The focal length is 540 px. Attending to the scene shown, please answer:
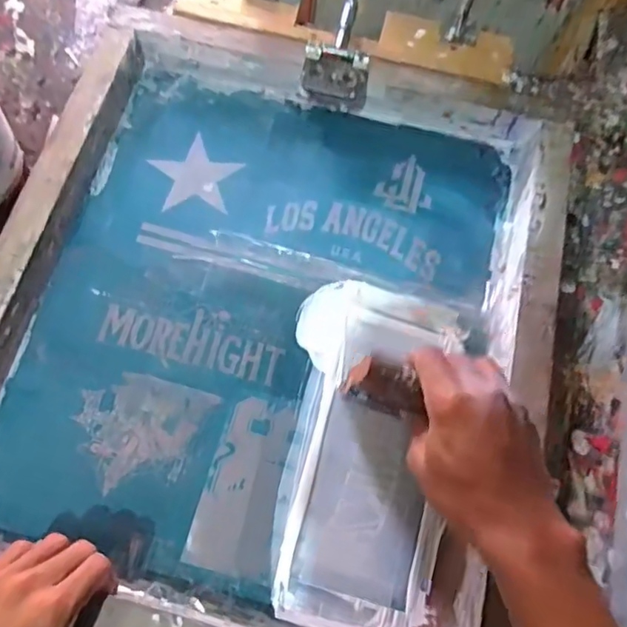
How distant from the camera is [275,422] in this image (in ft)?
1.464

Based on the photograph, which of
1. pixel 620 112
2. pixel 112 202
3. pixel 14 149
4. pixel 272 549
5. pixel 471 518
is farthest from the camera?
pixel 620 112

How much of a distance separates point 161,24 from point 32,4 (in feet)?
0.558

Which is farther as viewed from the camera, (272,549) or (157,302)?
(157,302)

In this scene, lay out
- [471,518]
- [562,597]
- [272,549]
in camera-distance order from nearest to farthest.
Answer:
[562,597] → [471,518] → [272,549]

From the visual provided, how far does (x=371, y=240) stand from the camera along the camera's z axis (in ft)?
1.750

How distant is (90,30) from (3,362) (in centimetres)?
38.4

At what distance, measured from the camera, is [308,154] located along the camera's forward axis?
56.8cm

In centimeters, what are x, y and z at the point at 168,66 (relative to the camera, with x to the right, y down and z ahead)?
(-15.5, -25.5, 58.4)

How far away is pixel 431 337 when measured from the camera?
497 mm

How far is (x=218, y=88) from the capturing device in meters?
0.577

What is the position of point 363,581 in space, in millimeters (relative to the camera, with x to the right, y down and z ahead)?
(37, 204, 402)

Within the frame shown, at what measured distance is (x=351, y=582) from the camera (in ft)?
1.313

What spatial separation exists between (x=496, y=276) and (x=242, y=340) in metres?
0.240

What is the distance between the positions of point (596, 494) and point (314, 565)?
23.4cm

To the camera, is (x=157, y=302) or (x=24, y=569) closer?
(x=24, y=569)

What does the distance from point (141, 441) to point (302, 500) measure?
0.453 ft

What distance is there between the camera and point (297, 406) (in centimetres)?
45.5

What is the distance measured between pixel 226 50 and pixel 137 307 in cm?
28.0

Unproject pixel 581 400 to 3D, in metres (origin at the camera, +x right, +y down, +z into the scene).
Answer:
(0.224, 0.077, 0.494)

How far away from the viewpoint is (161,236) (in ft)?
1.654

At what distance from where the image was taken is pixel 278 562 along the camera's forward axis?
39.9cm

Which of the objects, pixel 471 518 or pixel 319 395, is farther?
pixel 319 395
